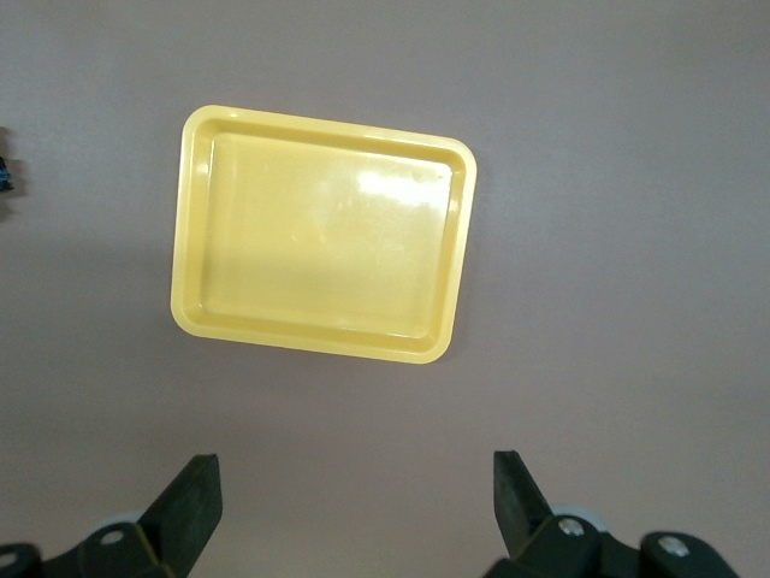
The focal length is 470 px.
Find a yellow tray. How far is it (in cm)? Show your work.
Location: (321, 229)
Edge pixels: (176, 216), (463, 254)
Apparent span = √((463 - 176)² + (254 - 216)²) = 290 px
Actual span ≈ 33.0 cm
Distance = focal length · actual span / apparent span = 470 · 33.0 / 290 = 53.5 cm
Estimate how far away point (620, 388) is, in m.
0.59
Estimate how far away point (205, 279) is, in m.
0.57
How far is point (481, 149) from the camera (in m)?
0.55
